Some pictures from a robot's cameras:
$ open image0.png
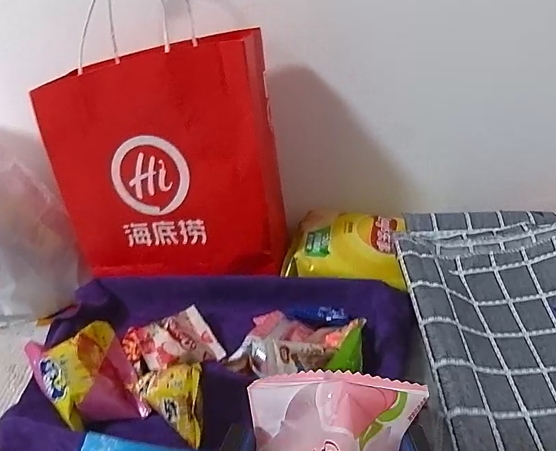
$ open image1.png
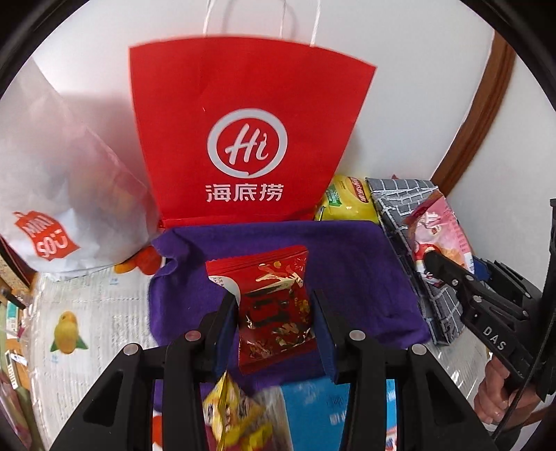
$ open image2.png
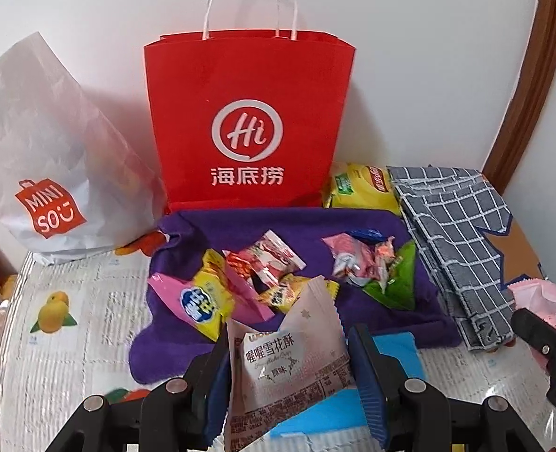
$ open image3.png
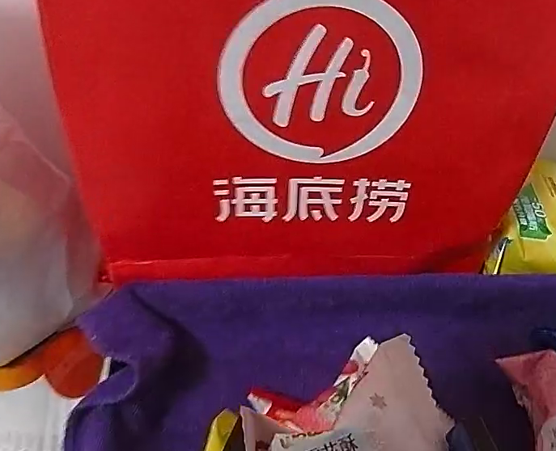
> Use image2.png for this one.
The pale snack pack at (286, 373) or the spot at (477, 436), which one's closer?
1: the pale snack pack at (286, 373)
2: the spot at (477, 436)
2
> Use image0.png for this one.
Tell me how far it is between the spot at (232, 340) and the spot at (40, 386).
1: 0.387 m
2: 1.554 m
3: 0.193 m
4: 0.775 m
3
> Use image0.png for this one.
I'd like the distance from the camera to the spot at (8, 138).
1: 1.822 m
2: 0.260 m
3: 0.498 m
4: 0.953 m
3
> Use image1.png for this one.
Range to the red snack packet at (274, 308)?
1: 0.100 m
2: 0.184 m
1
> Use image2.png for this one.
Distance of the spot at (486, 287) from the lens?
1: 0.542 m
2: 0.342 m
2
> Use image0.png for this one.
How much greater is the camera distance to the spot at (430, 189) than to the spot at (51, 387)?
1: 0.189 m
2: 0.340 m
1
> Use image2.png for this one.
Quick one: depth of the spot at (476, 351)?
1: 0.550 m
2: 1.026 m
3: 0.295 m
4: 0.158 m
3
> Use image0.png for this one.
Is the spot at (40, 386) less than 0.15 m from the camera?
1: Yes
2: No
2
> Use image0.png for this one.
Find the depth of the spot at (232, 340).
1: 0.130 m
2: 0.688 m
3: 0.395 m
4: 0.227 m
3
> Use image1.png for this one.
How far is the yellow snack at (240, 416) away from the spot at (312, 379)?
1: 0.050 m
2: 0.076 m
2
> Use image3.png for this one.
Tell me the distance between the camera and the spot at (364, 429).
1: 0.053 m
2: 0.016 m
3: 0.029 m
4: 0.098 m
4
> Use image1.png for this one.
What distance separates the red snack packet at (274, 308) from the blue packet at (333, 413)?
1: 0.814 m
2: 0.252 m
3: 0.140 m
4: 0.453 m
3
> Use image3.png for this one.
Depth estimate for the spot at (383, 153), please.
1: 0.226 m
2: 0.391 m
1
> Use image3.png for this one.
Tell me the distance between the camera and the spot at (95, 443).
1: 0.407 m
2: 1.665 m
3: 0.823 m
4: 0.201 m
4
